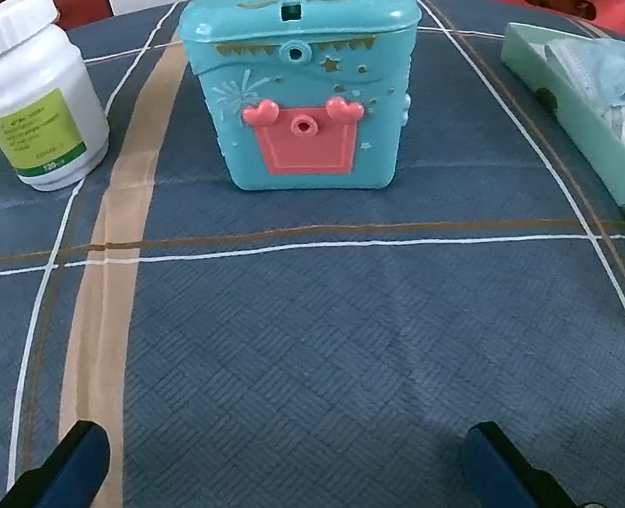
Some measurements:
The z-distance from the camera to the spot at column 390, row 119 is 14.7 centimeters.
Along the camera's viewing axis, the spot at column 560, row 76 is 19.2 centimeters out.
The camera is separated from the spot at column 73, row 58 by 16.3 centimeters.
